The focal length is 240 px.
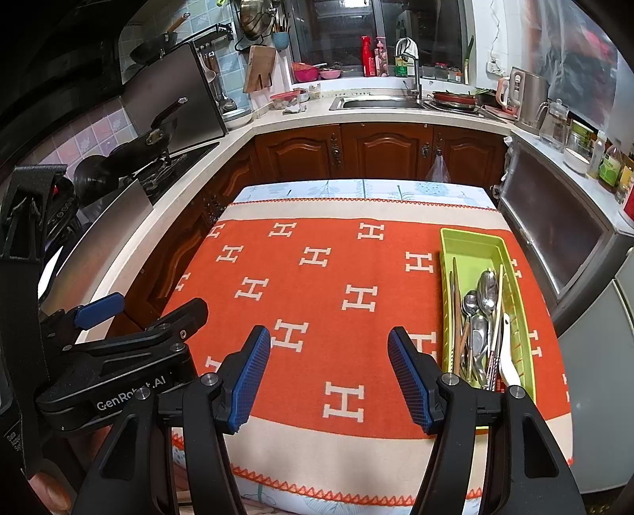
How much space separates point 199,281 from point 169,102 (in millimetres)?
817

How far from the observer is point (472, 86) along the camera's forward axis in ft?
3.07

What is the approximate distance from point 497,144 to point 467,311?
907 millimetres

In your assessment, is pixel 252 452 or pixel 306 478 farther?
pixel 252 452

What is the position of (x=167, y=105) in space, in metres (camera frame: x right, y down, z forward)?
(-0.639, -0.667, 0.637)

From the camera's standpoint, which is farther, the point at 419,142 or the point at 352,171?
the point at 352,171

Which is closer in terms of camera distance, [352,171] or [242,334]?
[242,334]

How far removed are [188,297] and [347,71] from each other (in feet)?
4.78

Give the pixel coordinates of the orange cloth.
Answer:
(317, 317)

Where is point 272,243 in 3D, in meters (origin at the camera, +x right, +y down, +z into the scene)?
(-0.107, -0.057, 0.460)

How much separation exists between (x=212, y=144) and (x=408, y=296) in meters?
0.84

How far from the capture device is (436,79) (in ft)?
3.22

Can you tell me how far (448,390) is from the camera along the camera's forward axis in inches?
2.79

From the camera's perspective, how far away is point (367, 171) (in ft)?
3.11

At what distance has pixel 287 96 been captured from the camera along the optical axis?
38.51 inches

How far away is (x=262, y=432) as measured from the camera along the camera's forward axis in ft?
0.78

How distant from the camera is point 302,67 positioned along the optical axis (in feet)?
3.33

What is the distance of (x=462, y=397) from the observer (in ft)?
0.22
